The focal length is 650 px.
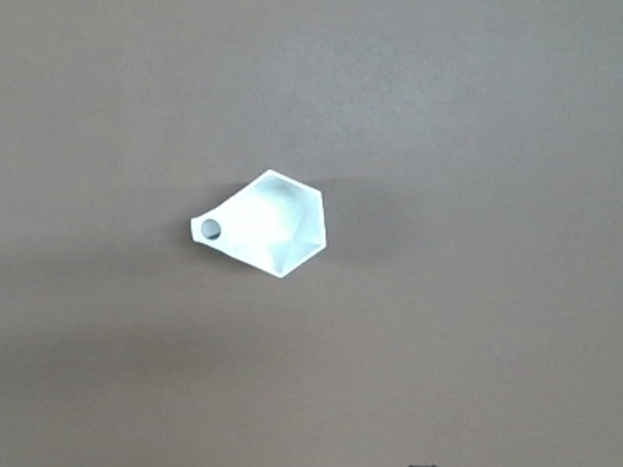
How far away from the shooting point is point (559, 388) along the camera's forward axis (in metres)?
0.646

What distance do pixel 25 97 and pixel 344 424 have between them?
440 mm

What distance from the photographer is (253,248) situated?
552 mm

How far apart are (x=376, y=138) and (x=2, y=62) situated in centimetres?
35.6

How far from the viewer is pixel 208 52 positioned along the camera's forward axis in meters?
0.589

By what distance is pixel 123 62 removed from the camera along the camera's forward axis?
1.922 feet

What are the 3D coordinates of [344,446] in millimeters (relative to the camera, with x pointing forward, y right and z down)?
(642, 32, 213)

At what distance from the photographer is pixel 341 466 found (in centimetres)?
64.4

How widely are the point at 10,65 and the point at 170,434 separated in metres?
0.388

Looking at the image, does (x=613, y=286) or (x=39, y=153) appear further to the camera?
(x=613, y=286)

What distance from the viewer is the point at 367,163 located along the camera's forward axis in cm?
61.0

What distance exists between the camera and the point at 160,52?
586 millimetres

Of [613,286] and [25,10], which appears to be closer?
[25,10]

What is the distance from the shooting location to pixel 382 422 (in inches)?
25.23

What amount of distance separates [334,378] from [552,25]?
0.385 meters

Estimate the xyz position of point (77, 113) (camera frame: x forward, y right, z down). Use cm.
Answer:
(58.9, -22.0, -11.2)

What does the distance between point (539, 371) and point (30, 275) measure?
1.655 ft

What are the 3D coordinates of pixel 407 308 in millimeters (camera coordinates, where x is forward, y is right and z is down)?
(628, 91, 72)

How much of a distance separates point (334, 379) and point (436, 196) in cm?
20.2

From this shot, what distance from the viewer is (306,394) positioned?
63.3 centimetres
